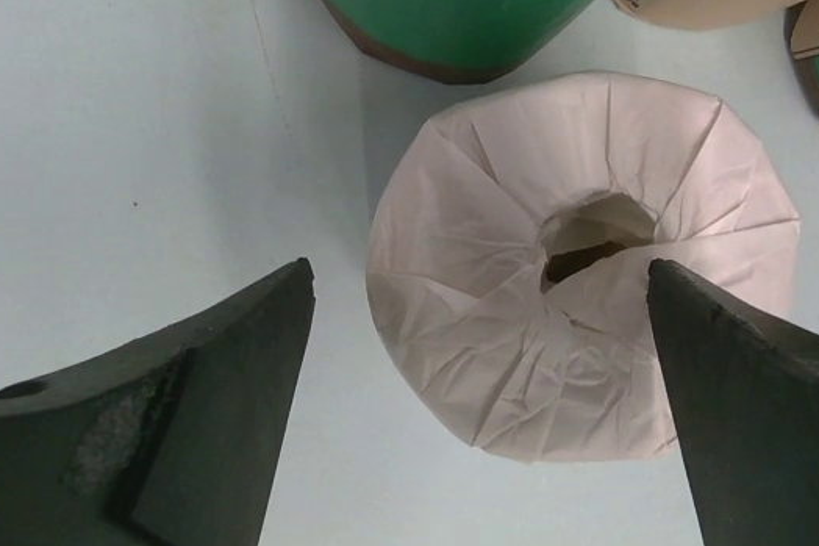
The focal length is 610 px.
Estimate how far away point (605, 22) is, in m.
0.25
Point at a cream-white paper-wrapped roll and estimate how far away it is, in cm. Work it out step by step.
Location: (533, 199)
Opposite edges: (368, 267), (793, 267)
Span in the image = 793 - 368 = 425 px
Real span: about 10.5 cm
Depth = focal length * real span / span in the image = 610 * 10.5 / 425 = 15.1 cm
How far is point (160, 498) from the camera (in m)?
0.08
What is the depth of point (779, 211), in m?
0.15
